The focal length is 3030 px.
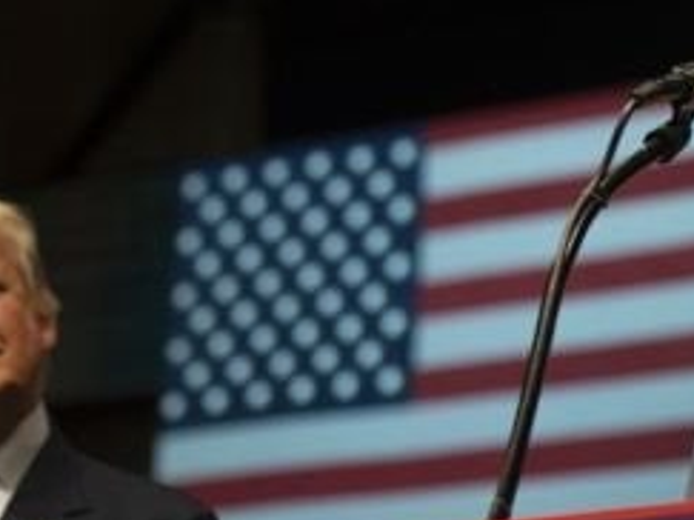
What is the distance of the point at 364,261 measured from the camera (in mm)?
5226

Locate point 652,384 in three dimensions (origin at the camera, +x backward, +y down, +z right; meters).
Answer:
(-4.75, 0.20, 0.48)

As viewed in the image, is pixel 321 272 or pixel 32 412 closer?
pixel 32 412

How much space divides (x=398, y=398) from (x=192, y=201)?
0.74 meters

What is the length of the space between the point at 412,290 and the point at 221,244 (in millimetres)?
535

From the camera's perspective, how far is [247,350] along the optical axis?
540cm

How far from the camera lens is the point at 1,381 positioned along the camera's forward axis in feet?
12.2

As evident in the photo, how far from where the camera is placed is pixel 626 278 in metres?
4.77

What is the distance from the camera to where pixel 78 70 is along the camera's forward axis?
6.64 m

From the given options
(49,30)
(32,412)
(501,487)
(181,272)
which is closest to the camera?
(501,487)

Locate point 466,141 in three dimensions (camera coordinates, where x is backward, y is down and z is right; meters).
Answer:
(-5.11, -0.20, 0.20)

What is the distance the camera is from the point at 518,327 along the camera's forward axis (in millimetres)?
4949

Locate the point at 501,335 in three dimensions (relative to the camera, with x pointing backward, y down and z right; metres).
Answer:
(-4.97, 0.12, 0.25)

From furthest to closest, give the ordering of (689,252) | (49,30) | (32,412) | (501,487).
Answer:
(49,30) > (689,252) > (32,412) > (501,487)

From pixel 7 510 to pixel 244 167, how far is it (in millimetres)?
2011

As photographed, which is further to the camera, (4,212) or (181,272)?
(181,272)

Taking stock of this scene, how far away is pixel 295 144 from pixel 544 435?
33.6 inches

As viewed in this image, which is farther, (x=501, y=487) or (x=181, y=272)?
(x=181, y=272)

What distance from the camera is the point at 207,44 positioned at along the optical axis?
639 centimetres

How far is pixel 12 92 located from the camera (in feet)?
22.1

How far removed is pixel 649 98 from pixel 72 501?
1.31 meters

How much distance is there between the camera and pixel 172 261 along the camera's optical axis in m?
5.70

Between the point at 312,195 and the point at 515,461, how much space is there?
311 cm
